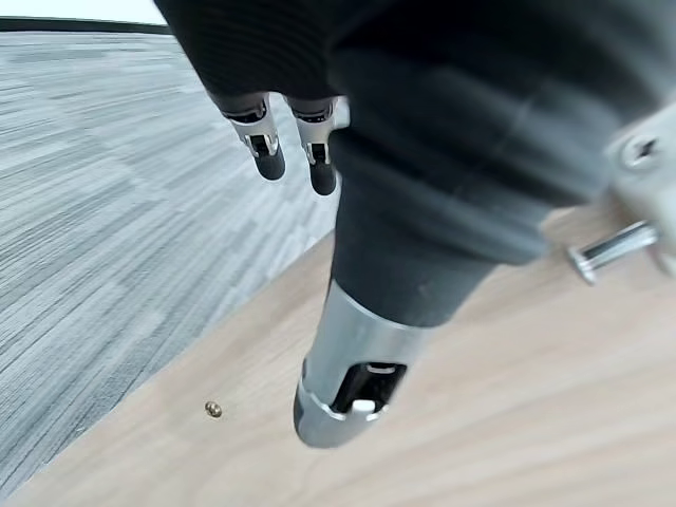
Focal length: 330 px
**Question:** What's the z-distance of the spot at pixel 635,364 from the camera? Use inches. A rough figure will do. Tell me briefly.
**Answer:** 3 inches, roughly.

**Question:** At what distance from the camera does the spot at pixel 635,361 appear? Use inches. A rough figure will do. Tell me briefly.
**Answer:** I'd say 3 inches.

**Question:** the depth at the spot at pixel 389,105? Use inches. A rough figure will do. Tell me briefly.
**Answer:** About 2 inches.

